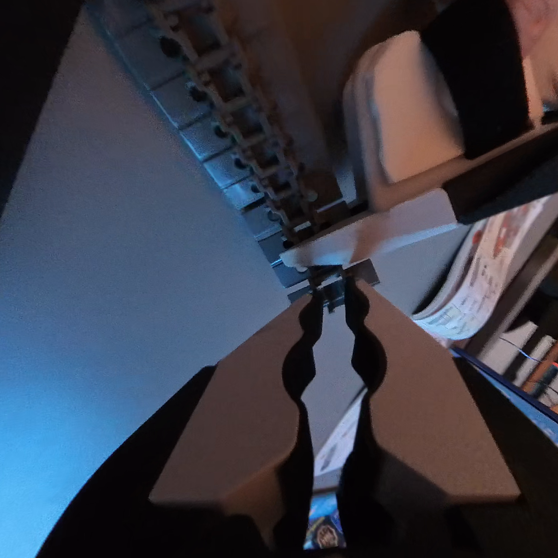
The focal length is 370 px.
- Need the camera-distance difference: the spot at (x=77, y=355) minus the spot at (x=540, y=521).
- 9.0 cm
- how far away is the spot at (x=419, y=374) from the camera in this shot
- 8.4 cm
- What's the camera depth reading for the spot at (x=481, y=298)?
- 33.0 cm
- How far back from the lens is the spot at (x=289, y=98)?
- 11.6 cm
